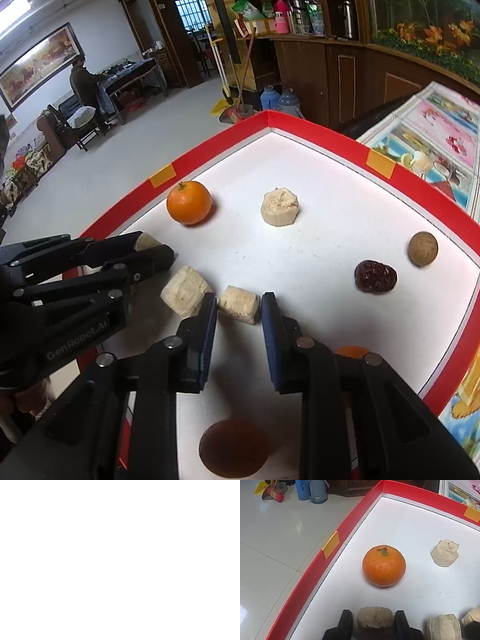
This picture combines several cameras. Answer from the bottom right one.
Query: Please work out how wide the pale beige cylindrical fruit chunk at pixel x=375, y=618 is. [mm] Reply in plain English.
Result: For the pale beige cylindrical fruit chunk at pixel x=375, y=618, the width is 15 mm.
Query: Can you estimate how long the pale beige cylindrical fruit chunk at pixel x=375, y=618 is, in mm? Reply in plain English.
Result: The maximum extent of the pale beige cylindrical fruit chunk at pixel x=375, y=618 is roughly 25 mm.
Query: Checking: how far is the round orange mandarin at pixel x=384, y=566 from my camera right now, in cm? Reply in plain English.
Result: From the lens, the round orange mandarin at pixel x=384, y=566 is about 12.7 cm away.
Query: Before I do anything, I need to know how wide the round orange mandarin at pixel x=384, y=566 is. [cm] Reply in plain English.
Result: Width-wise, the round orange mandarin at pixel x=384, y=566 comes in at 3.5 cm.
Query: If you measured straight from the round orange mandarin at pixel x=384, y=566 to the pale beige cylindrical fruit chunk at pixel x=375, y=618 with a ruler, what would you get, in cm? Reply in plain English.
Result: The actual distance between the round orange mandarin at pixel x=384, y=566 and the pale beige cylindrical fruit chunk at pixel x=375, y=618 is close to 4.0 cm.
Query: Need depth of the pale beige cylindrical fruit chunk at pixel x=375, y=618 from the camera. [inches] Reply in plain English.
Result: From the viewpoint of this photo, the pale beige cylindrical fruit chunk at pixel x=375, y=618 is 4.3 in away.
